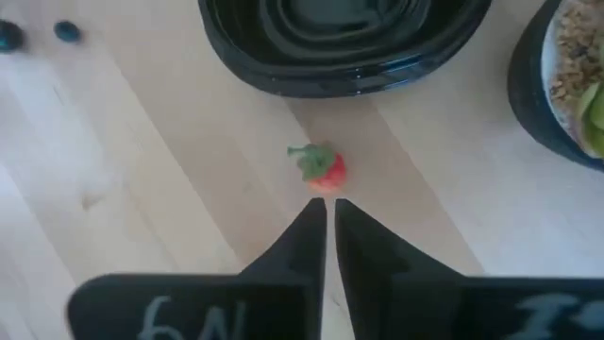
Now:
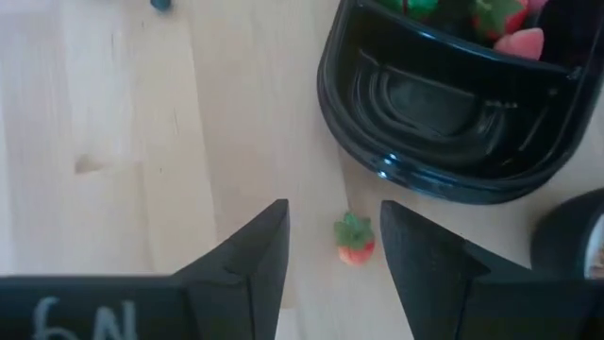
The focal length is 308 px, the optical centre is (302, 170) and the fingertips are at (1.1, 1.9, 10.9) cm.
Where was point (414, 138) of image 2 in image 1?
[358, 39]
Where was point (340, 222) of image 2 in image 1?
[302, 159]
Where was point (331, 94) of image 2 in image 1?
[238, 56]
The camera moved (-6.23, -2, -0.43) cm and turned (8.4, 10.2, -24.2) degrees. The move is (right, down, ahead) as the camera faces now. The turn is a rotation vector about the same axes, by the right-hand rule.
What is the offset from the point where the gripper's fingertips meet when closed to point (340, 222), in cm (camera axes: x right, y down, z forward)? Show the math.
Match in image 1: (302, 159)
Lens distortion: small
With the camera's turn undone = (302, 159) rotated by (-8.4, -10.2, 24.2) degrees = (243, 193)
Disparity in x = 243 - 340 = -97 px
Pixels from centre = 243 - 302 = -59 px
Depth = (focal length * move right - pixels from centre * move ahead) / disparity = (308 * (-6.23) - (-59) * (-0.43)) / (-97) = (-1918.84 - 25.37) / (-97) = -1944.21 / (-97) = 20.0 cm
Right of the camera = (x - centre x) * depth / focal length = (340 - 302) * 20.0 / 308 = 2.5 cm
Down from the camera = (y - centre y) * depth / focal length = (222 - 170) * 20.0 / 308 = 3.4 cm
Offset = (right, down, depth) - fingertips = (2.5, 3.4, 20.0) - (1.1, 1.9, 10.9) = (1.4, 1.5, 9.1) cm
Between the fingers? no
